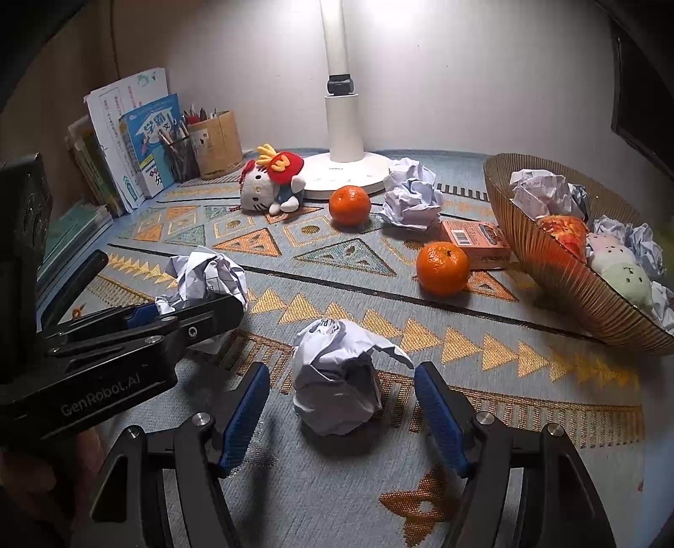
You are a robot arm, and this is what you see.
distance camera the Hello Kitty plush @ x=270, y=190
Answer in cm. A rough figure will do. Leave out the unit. 26
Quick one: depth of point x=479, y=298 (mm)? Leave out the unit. 173
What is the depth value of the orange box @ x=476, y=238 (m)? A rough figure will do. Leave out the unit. 0.19
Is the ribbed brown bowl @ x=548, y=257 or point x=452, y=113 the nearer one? ribbed brown bowl @ x=548, y=257
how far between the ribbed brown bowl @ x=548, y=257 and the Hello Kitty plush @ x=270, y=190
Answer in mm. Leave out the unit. 264
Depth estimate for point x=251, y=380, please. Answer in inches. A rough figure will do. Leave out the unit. 4
